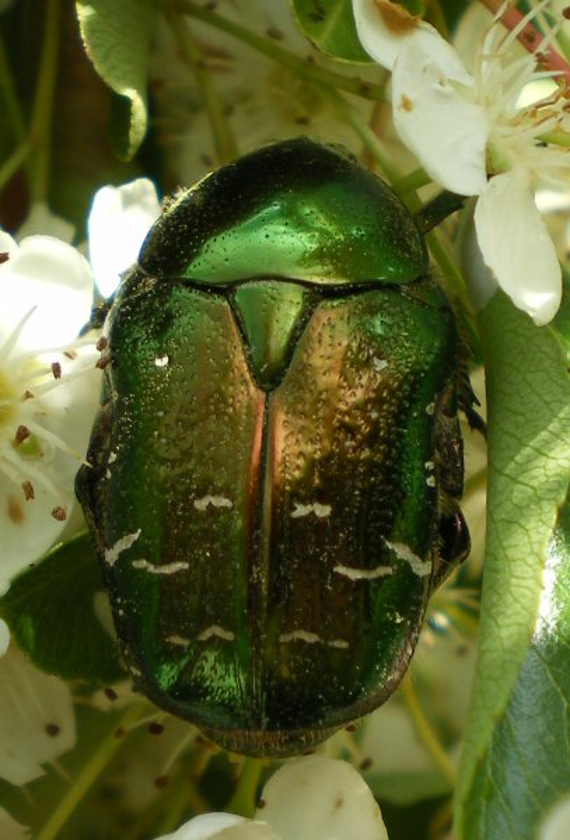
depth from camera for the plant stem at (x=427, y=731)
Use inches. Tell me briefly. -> Approximately 2.9 inches.
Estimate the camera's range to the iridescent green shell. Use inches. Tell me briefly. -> Approximately 2.4 inches.
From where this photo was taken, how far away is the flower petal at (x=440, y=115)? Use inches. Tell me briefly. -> Looks like 2.5 inches.
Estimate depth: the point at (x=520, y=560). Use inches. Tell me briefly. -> 2.4 inches.
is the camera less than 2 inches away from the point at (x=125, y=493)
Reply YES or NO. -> NO
